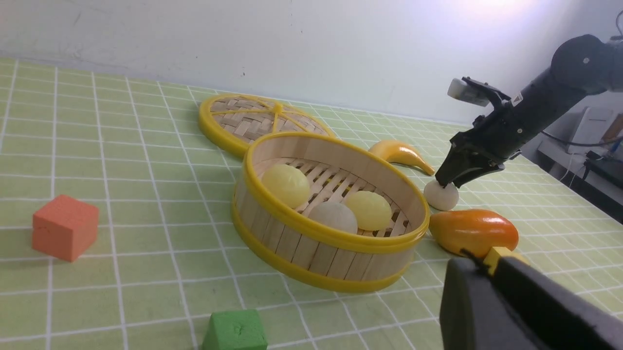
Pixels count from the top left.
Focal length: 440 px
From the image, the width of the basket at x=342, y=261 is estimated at one hundred ninety-three millimetres.
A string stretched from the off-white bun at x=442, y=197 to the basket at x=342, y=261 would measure two hundred seventy-nine millimetres.
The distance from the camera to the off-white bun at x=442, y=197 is six hundred forty-one millimetres.
